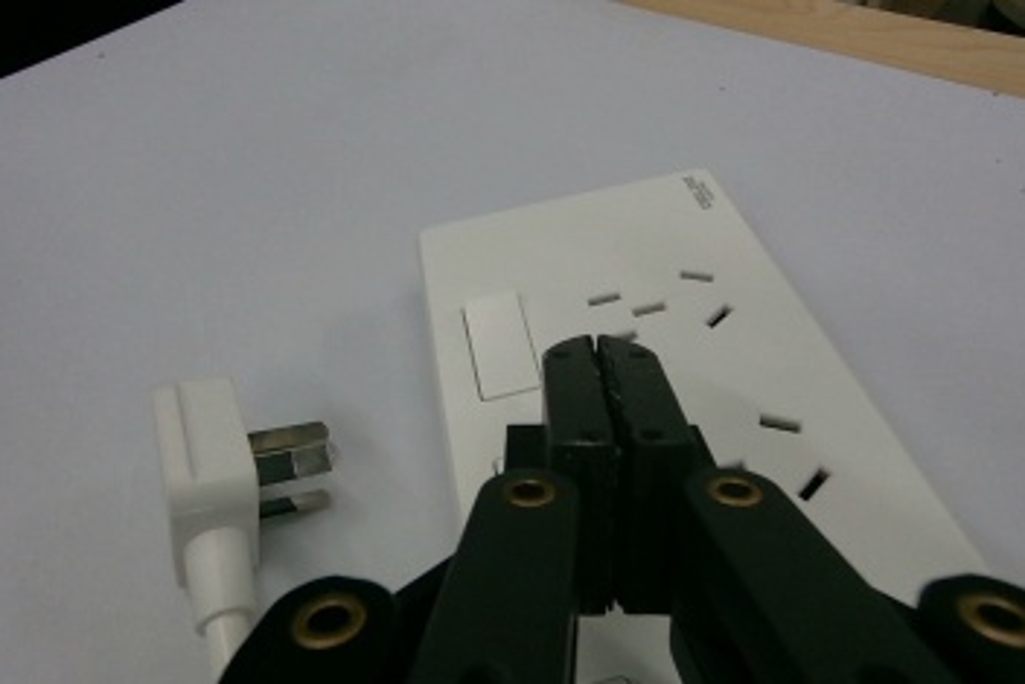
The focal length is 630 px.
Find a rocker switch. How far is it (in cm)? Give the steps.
Position in the image: (496, 347)
Opposite edges: (469, 351), (529, 338)
Span in pixels = √((529 - 469)² + (351 - 338)²) = 61 px
True span ≈ 1.4 cm
Distance from the camera = focal length · true span / span in pixels = 630 · 1.4 / 61 = 14.5 cm
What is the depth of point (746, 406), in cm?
12.7
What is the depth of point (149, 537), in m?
0.15
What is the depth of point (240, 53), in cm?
31.5
